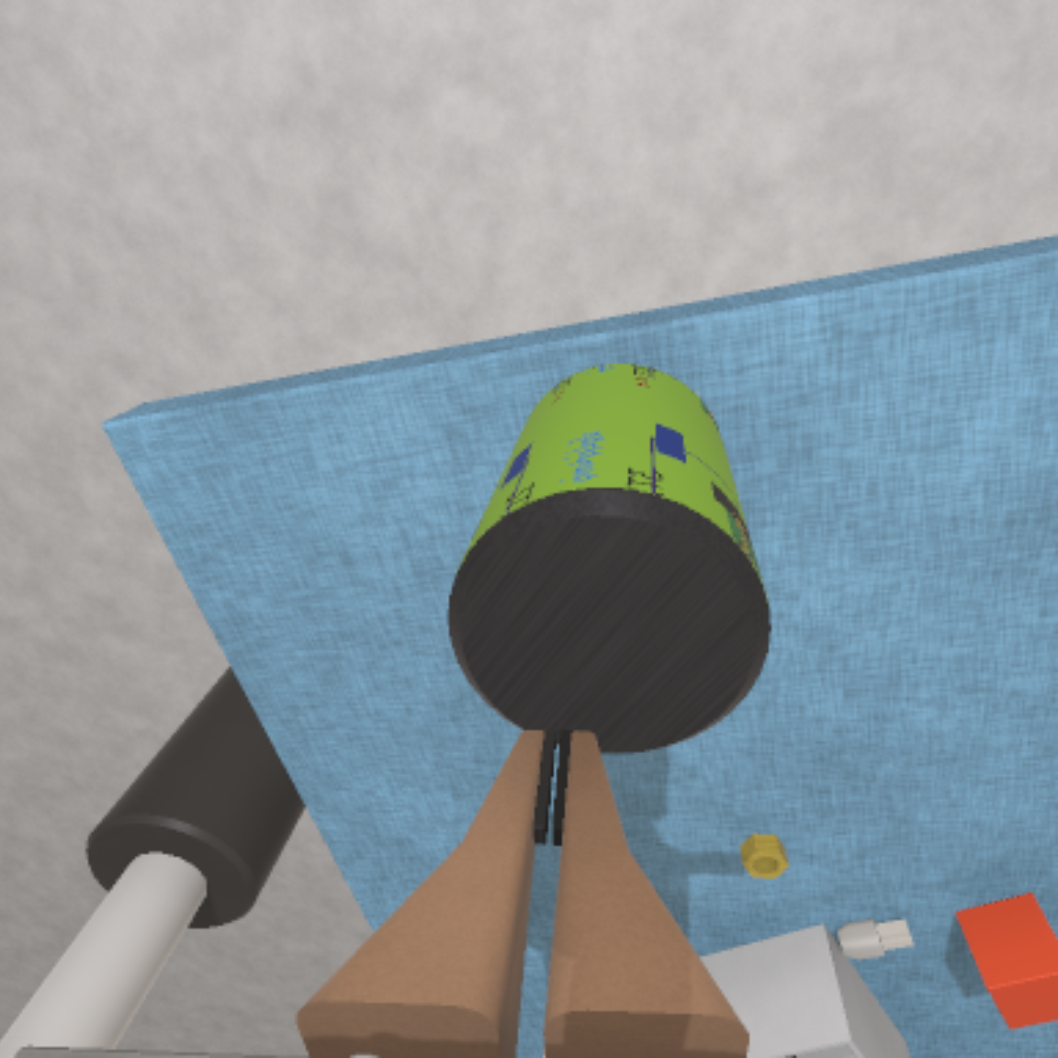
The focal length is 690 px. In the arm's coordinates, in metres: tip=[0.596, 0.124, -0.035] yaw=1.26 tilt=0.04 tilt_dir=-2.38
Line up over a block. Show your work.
Block: pixel (1023, 962)
Spot straight below the gripper: (567, 675)
Gap right in the picture ≈ 0.202 m
Gap up in the picture ≈ -0.226 m
Picture right, in the arm's axes = (cos(yaw), sin(yaw)) = (cos(1.26), sin(1.26)) = (0.306, 0.952)
Picture up, in the arm's axes = (-sin(yaw), cos(yaw)) = (-0.952, 0.306)
Move = gap right × picture right + gap up × picture up = 0.202 × (0.306, 0.952) + (-0.226) × (-0.952, 0.306) = (0.277, 0.123) m
New position = tip + move = (0.596, 0.124) + (0.277, 0.123) = (0.873, 0.247) m
Distance to move = √(0.277² + 0.123²) = 0.303 m
Lined up already (within 0.02 m)? 0.303 ≥ 0.02, so no
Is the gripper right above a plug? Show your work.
Plug: pixel (874, 938)
Spot straight below the gripper: (567, 675)
Gap right in the picture ≈ 0.143 m
Gap up in the picture ≈ -0.245 m
Picture right, in the arm's axes = (cos(yaw), sin(yaw)) = (cos(1.26), sin(1.26)) = (0.306, 0.952)
Picture up, in the arm's axes = (-sin(yaw), cos(yaw)) = (-0.952, 0.306)
Move = gap right × picture right + gap up × picture up = 0.143 × (0.306, 0.952) + (-0.245) × (-0.952, 0.306) = (0.277, 0.061) m
New position = tip + move = (0.596, 0.124) + (0.277, 0.061) = (0.873, 0.185) m
Distance to move = √(0.277² + 0.061²) = 0.284 m
Lined up (within 0.02 m)? 0.284 ≥ 0.02, so no
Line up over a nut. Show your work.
Nut: pixel (764, 855)
Spot straight below the gripper: (567, 675)
Gap right in the picture ≈ 0.082 m
Gap up in the picture ≈ -0.189 m
Picture right, in the arm's axes = (cos(yaw), sin(yaw)) = (cos(1.26), sin(1.26)) = (0.306, 0.952)
Picture up, in the arm's axes = (-sin(yaw), cos(yaw)) = (-0.952, 0.306)
Move = gap right × picture right + gap up × picture up = 0.082 × (0.306, 0.952) + (-0.189) × (-0.952, 0.306) = (0.205, 0.020) m
New position = tip + move = (0.596, 0.124) + (0.205, 0.020) = (0.801, 0.144) m
Distance to move = √(0.205² + 0.020²) = 0.206 m
Lined up already (within 0.02 m)? 0.206 ≥ 0.02, so no
